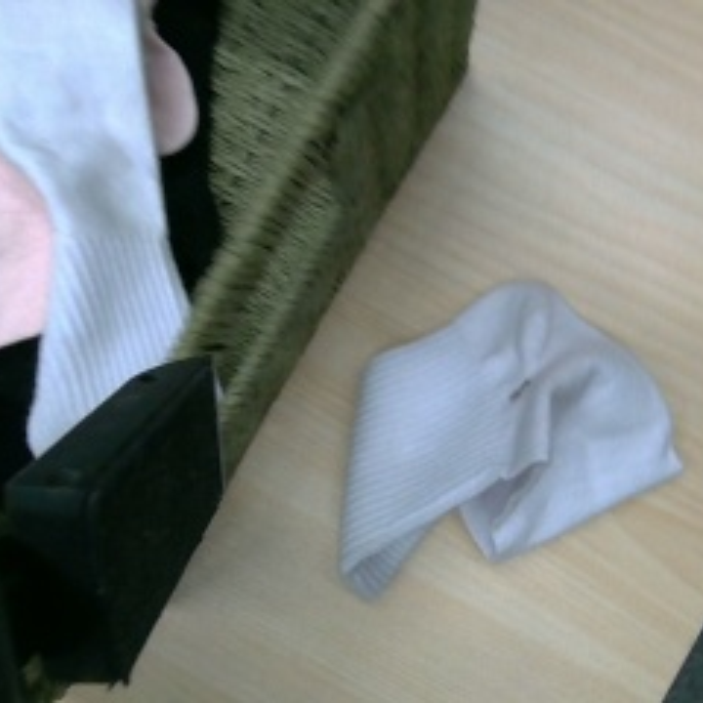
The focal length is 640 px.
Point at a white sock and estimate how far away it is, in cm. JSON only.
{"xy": [502, 426], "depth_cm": 22.0}
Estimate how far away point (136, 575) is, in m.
0.071
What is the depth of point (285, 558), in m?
0.255
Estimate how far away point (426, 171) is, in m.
0.255
